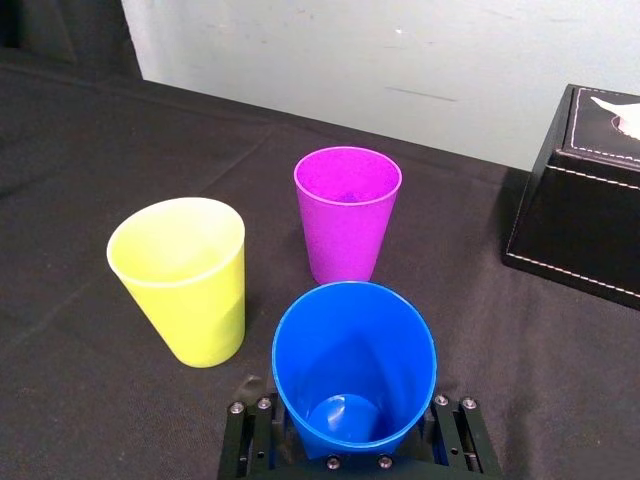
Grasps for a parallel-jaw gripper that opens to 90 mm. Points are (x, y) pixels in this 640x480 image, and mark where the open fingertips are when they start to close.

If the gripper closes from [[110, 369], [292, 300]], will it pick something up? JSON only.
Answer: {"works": false, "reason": "slips"}

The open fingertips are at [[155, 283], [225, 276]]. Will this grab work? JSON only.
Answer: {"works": false, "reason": "too_narrow"}

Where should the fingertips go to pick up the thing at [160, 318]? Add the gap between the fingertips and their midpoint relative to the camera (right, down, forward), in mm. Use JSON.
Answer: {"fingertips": [[104, 307], [268, 256]], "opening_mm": 85, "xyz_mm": [-69, 18, 206]}

